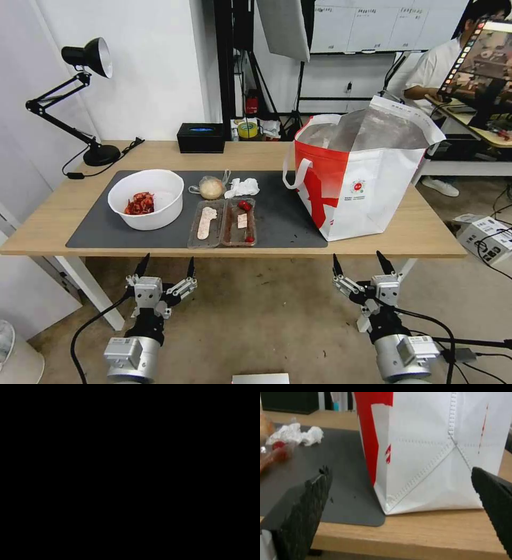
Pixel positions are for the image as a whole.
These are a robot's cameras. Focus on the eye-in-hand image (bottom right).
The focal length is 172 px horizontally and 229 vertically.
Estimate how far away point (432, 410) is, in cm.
24.9
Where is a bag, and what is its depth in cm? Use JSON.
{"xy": [439, 427], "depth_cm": 25.5}
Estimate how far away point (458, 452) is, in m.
0.268
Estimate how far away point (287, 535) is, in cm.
7.8
